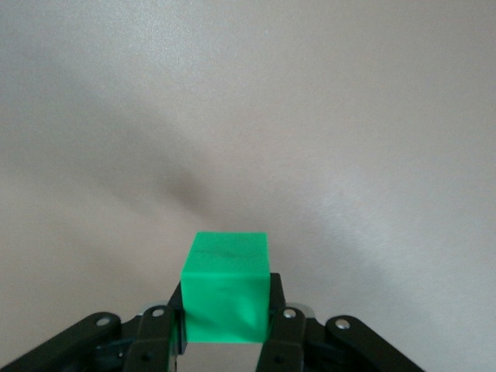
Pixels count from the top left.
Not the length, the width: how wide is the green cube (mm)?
Around 33 mm.
